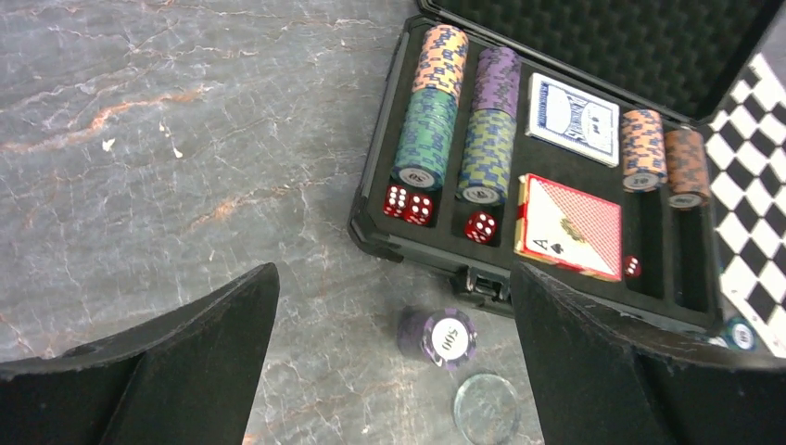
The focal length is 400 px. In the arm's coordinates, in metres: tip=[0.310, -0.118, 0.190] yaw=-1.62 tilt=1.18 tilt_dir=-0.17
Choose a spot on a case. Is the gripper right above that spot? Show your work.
Case: at (653, 55)
Going straight down, the gripper lands at: (332, 310)
Error right in the image ≈ 0.297 m
Error up in the image ≈ 0.244 m
Image right, in the arm's axes = (cos(yaw), sin(yaw)) = (cos(-1.62), sin(-1.62)) = (-0.049, -0.999)
Image up, in the arm's axes = (-sin(yaw), cos(yaw)) = (0.999, -0.049)
Move = error right × image right + error up × image up = 0.297 × (-0.049, -0.999) + 0.244 × (0.999, -0.049) = (0.229, -0.309) m
Goal = tip + move = (0.310, -0.118) + (0.229, -0.309) = (0.539, -0.427) m
Length of the move = √(0.229² + (-0.309)²) = 0.385 m
Lined up (within 0.02 m)? 0.385 ≥ 0.02, so no
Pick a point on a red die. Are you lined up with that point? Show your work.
Red die: at (421, 206)
Going straight down, the gripper lands at: (332, 310)
Error right in the image ≈ 0.055 m
Error up in the image ≈ 0.071 m
Image right, in the arm's axes = (cos(yaw), sin(yaw)) = (cos(-1.62), sin(-1.62)) = (-0.049, -0.999)
Image up, in the arm's axes = (-sin(yaw), cos(yaw)) = (0.999, -0.049)
Move = error right × image right + error up × image up = 0.055 × (-0.049, -0.999) + 0.071 × (0.999, -0.049) = (0.068, -0.058) m
Goal = tip + move = (0.310, -0.118) + (0.068, -0.058) = (0.378, -0.176) m
Length of the move = √(0.068² + (-0.058)²) = 0.089 m
Lined up (within 0.02 m)? 0.089 ≥ 0.02, so no
